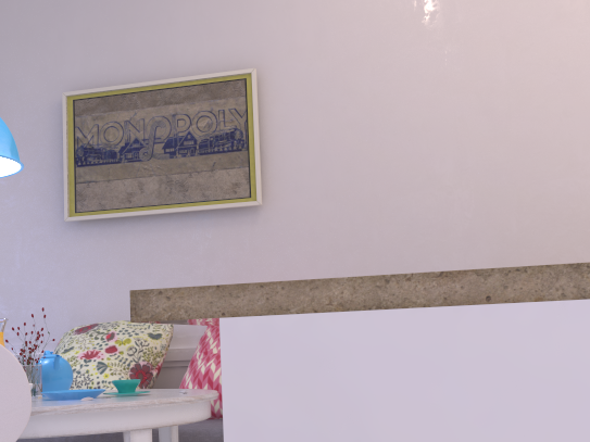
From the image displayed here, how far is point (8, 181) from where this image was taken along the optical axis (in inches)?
185

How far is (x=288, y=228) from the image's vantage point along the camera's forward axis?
4316 millimetres

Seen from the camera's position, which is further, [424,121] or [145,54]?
[145,54]

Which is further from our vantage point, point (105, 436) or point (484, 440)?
point (105, 436)

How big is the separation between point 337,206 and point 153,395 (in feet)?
5.38

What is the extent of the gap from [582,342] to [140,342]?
10.2 feet

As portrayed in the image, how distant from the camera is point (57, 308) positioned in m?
4.54

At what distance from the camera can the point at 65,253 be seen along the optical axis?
457 centimetres

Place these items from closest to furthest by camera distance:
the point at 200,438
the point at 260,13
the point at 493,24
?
1. the point at 200,438
2. the point at 493,24
3. the point at 260,13

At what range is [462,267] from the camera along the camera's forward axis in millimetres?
4115

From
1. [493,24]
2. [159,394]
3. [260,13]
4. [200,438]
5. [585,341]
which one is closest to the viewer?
[585,341]

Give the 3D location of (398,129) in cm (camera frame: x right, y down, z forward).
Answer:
(45, -40, 425)

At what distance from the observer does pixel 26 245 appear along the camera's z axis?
15.2ft

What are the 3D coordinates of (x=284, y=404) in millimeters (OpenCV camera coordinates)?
(-15, 243, 1275)

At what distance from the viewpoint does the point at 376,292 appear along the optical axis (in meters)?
1.26

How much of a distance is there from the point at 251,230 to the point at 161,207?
434 mm

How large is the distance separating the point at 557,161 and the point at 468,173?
36 centimetres

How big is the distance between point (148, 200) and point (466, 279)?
3.32 m

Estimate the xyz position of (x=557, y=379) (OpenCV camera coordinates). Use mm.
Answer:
(321, 194, 1198)

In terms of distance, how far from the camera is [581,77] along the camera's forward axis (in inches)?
161

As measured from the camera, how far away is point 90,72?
4649 mm

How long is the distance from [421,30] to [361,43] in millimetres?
267

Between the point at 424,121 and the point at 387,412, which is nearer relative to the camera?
the point at 387,412
